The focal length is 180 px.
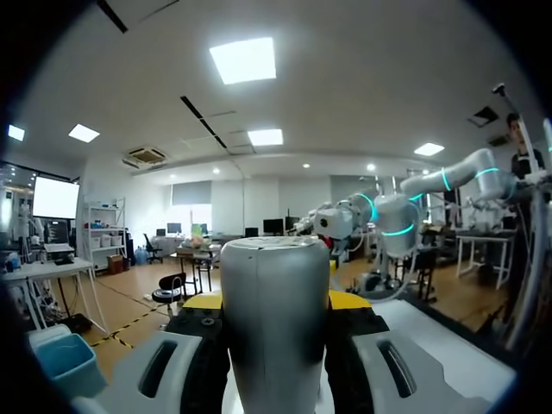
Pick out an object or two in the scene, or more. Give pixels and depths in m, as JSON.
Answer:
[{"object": "probe", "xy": [276, 328], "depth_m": 0.066}]

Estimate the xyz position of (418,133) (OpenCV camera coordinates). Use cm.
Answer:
(264.1, -153.3, 248.6)

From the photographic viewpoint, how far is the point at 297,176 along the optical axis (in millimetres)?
4878

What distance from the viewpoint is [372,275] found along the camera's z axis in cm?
208.5

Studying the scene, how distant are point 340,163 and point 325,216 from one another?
4339mm

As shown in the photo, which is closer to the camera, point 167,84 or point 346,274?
point 167,84

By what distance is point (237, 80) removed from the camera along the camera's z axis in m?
1.548

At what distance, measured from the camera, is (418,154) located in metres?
3.475

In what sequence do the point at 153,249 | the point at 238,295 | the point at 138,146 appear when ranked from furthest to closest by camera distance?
the point at 153,249, the point at 138,146, the point at 238,295

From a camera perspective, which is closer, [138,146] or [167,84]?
[167,84]

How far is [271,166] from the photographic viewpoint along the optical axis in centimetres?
450.3

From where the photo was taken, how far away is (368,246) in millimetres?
4408

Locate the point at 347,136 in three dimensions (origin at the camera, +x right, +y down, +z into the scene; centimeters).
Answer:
(125.3, -144.1, 305.0)

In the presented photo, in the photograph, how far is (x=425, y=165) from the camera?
145.27 inches

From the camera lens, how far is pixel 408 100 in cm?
168.1

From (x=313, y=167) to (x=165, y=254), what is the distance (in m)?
4.836

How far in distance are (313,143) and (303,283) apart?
3.750 meters

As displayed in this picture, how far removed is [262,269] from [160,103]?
8.678 ft
